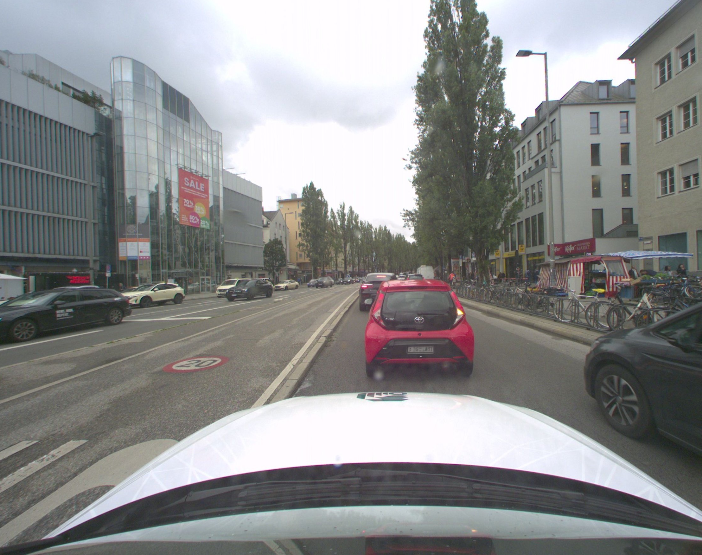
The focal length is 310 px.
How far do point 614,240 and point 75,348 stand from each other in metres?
35.9

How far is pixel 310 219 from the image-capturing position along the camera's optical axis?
75127mm

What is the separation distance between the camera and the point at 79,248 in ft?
113

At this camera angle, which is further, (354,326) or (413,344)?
(354,326)

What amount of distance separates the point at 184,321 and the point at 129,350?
5.66 metres

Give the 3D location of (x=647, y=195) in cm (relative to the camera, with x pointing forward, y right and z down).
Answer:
(2104, 2226, -611)

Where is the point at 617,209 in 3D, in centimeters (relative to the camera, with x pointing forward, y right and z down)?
(3013, 2843, -713)

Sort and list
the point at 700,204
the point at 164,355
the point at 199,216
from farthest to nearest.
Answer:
the point at 199,216 → the point at 700,204 → the point at 164,355

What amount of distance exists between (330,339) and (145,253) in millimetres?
35402

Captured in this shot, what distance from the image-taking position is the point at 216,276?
148 feet

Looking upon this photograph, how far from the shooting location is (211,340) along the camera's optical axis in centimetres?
763

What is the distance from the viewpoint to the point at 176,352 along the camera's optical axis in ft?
21.6

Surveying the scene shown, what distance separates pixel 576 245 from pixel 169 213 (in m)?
44.8

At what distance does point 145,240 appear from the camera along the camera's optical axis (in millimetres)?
35413

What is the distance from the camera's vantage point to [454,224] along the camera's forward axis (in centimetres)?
2781

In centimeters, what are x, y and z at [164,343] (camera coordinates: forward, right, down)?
(744, -419, 147)

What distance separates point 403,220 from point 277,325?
25.5 meters

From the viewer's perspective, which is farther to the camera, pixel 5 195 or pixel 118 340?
pixel 5 195

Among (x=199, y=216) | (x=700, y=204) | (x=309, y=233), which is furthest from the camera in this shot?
(x=309, y=233)

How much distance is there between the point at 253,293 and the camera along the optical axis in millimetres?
24480

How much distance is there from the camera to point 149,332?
9.20 metres

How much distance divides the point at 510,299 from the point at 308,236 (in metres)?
68.9

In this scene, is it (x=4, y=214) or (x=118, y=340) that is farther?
(x=4, y=214)
